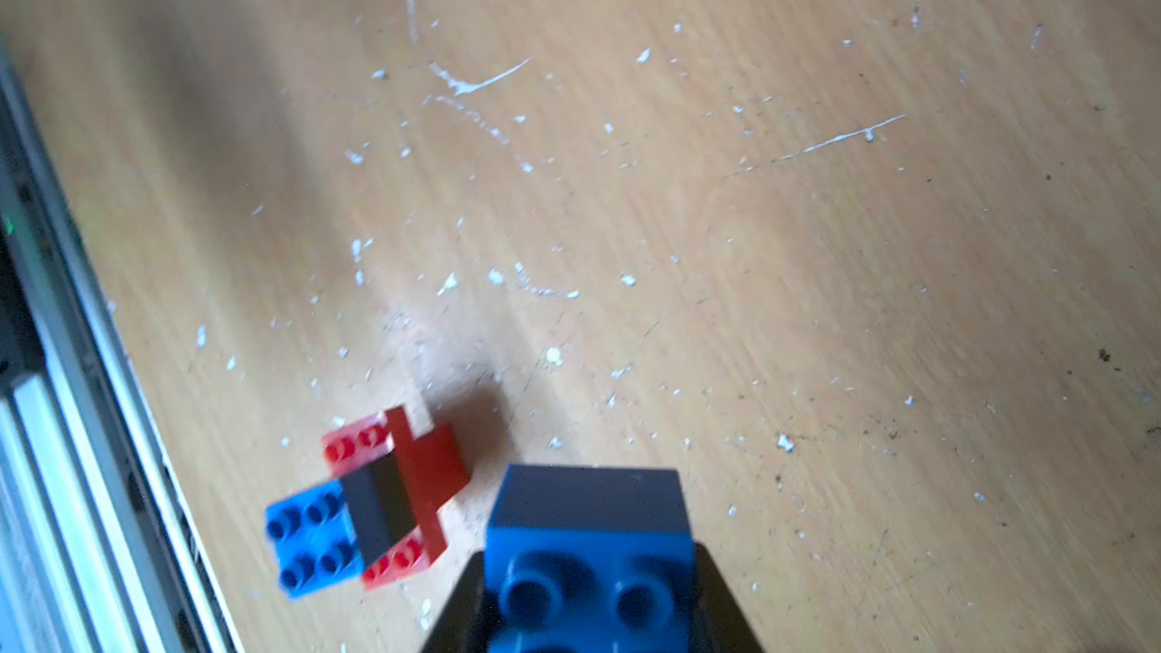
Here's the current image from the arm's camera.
Could a parallel gripper set to 2 inches close around the blue square lego brick @ <308, 524>? (Y/N) -> Y
From where this photo was taken, how far away is the blue square lego brick @ <308, 524>? Measure in inches. -> 7.2
